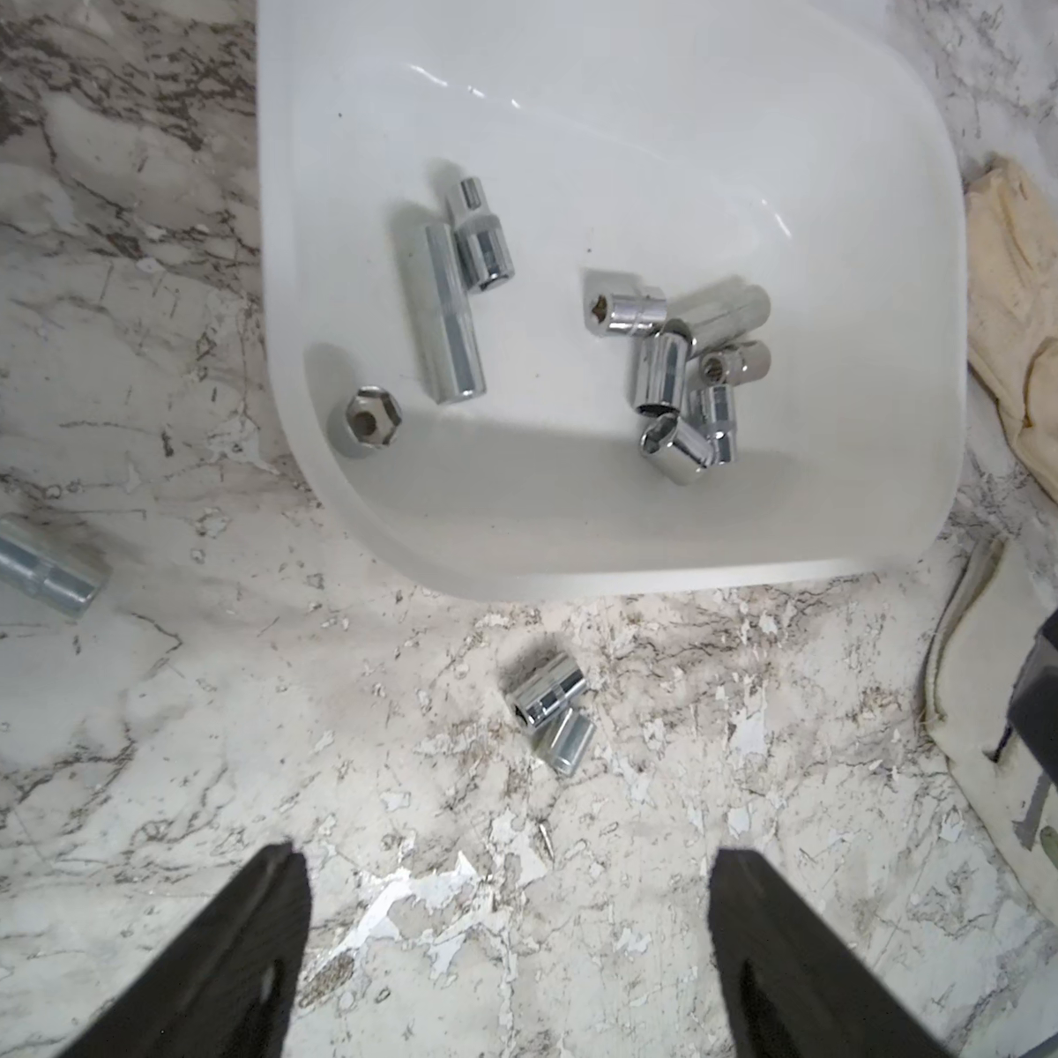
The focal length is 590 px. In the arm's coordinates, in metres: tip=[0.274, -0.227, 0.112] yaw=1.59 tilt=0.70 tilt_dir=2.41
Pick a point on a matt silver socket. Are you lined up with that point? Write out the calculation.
Matt silver socket: pixel (666, 350)
Where the gripper would land if lowered straight down: (343, 722)
Gap right in the image: about 0.112 m
Gap up in the image: about 0.119 m
Image right, in the arm's axes = (cos(yaw), sin(yaw)) = (cos(1.59), sin(1.59)) = (-0.019, 1.000)
Image up, in the arm's axes = (-sin(yaw), cos(yaw)) = (-1.000, -0.019)
Move = gap right * image right + gap up * image up = 0.112 * (-0.019, 1.000) + 0.119 * (-1.000, -0.019) = (-0.121, 0.110) m
Target = tip + move = (0.274, -0.227) + (-0.121, 0.110) = (0.153, -0.117) m
Distance to move = sqrt((-0.121)^2 + 0.110^2) = 0.164 m
Lined up (within 0.02 m)? 0.164 >= 0.02, so no
